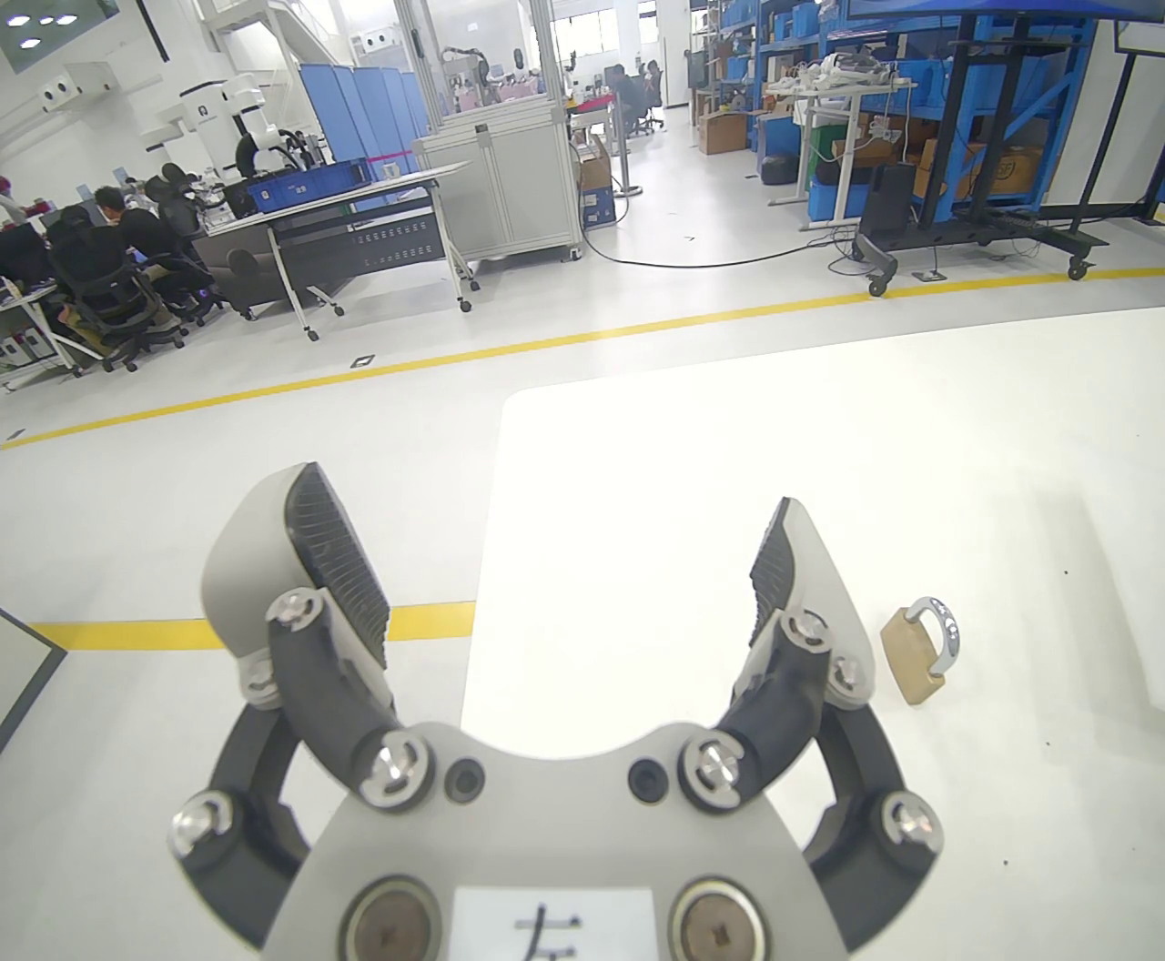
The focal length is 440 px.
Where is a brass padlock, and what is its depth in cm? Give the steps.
Position in the image: (920, 672)
Edge pixels: (904, 608), (942, 684)
Apparent span = √((942 - 904)² + (684 - 608)²) = 85 px
Physical span ≈ 4.2 cm
Distance from the camera = focal length × physical span / apparent span = 440 × 4.2 / 85 = 21.7 cm
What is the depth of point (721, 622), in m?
0.294
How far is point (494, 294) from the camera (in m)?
2.750
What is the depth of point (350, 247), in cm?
256.6
